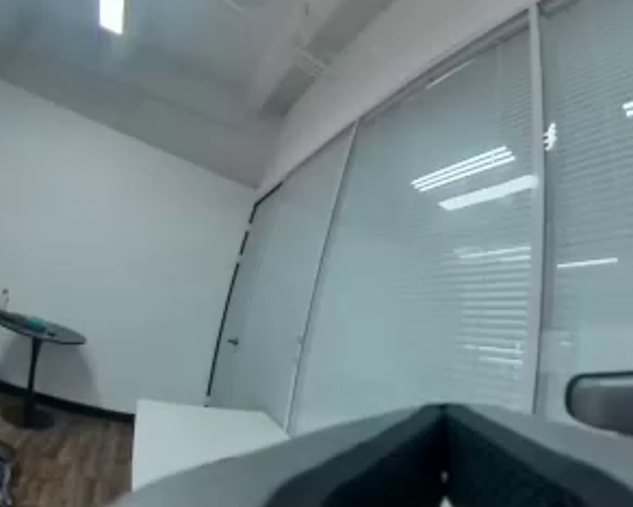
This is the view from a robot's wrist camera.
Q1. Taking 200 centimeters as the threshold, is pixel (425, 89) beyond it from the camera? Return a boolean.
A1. false

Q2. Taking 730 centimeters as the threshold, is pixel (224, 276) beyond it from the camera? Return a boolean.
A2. false

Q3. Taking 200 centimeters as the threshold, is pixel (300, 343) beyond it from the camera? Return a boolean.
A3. false

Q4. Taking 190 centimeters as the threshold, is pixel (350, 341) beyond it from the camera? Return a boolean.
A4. false

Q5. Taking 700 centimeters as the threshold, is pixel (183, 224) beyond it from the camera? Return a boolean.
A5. false

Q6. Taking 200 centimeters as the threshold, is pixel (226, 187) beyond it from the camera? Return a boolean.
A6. true

